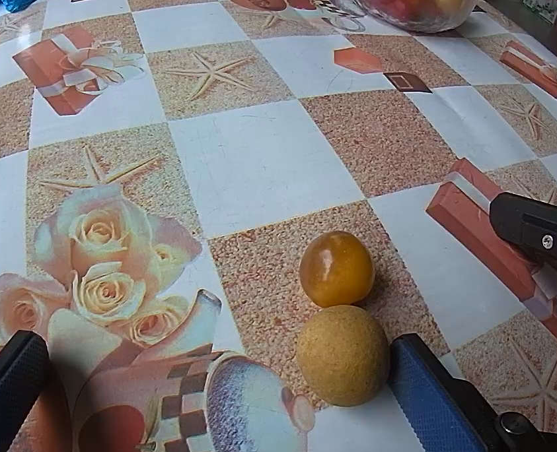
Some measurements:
Hey, which is nearer the camera, the point at [171, 68] or the point at [497, 299]? Use a full sentence.
Looking at the point at [171, 68] and the point at [497, 299], what sits nearer the lens is the point at [497, 299].
Hey, which is nearer the camera, the point at [176, 258] or the point at [12, 127]? Use a full sentence.
Looking at the point at [176, 258] and the point at [12, 127], what sits nearer the lens is the point at [176, 258].
Hey, which is nearer the camera, the point at [215, 268] or the point at [333, 407]? Use a full sentence.
Looking at the point at [215, 268] and the point at [333, 407], what sits nearer the lens is the point at [333, 407].
How far is the point at [238, 110] away from the point at [215, 268], in millimetres? Use a full sentence.
The point at [238, 110] and the point at [215, 268] are 85 mm apart.
At what distance from the camera does the point at [238, 110] appear, in millimetres? Use a full sentence.
From the viewpoint of this photo, the point at [238, 110] is 182 mm away.
How far do you reckon the point at [12, 127] is from the point at [333, 407], in millimetres? Use a full sentence.
The vector from the point at [12, 127] to the point at [333, 407] has a length of 180 mm.
